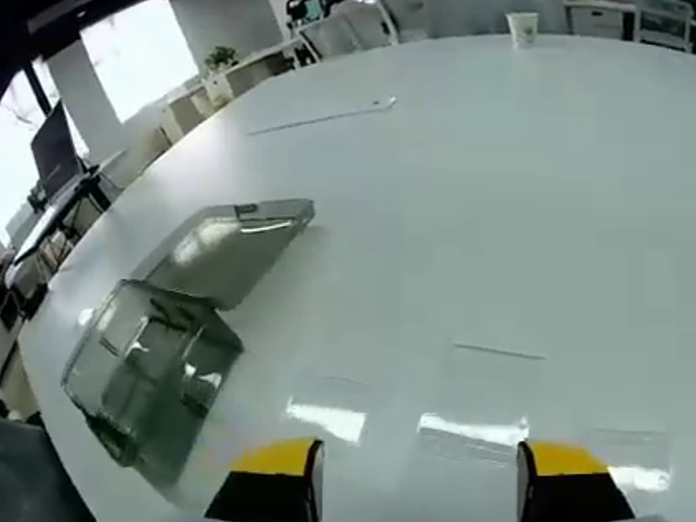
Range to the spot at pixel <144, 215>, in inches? Roughly 21.6 in.
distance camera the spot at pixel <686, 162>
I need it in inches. It's about 8.0 in away.
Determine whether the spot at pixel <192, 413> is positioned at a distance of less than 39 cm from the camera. yes
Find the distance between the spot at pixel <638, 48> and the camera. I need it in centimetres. Depth: 50.6 cm.
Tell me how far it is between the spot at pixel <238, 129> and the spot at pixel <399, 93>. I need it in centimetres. It's about 37.0 cm.
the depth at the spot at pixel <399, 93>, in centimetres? About 51.9 cm from the camera.
